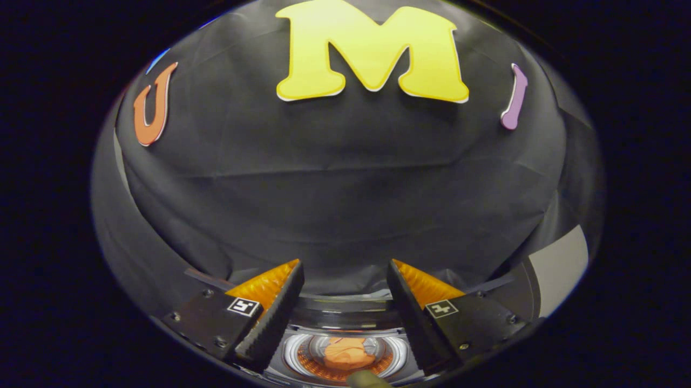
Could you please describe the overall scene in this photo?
This is a wide-angle view from a gripper camera, with two dark jaws that have orange inner parts at the bottom of the image. Beyond them, letter shapes lie against a wrinkled dark cloth: an orange U, a yellow M and a purple letter that looks like a J. The corners of the image are black, and a small pale patch shows at the right.
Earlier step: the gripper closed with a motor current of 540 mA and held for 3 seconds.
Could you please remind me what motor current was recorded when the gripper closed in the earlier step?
The recorded motor current was 540 mA.
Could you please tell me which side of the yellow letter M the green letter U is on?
The letter U is orange-brown rather than green, and it is to the left of the M.
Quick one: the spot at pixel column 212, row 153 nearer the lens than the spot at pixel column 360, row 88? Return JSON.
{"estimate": false}
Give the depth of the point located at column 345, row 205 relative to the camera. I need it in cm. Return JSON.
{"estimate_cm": 39.4}
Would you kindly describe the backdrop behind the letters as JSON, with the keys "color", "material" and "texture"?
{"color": "black or dark grey", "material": "appears to be cloth", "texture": "wrinkled"}
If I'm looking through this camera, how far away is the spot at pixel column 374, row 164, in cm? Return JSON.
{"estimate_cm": 33.5}
